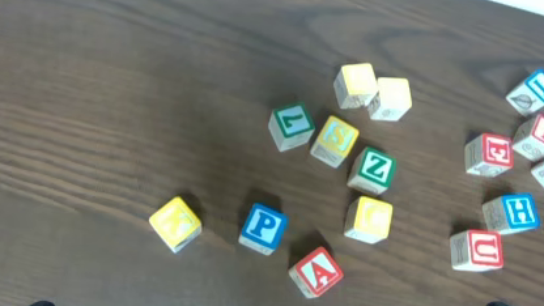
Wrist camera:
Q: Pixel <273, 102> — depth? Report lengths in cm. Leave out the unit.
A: 42.0
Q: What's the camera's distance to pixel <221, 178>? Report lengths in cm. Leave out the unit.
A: 38.3
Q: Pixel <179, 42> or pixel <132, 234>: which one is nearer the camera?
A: pixel <132, 234>
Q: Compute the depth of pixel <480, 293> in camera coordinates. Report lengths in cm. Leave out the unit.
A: 37.6
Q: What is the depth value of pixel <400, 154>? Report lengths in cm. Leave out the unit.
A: 41.7
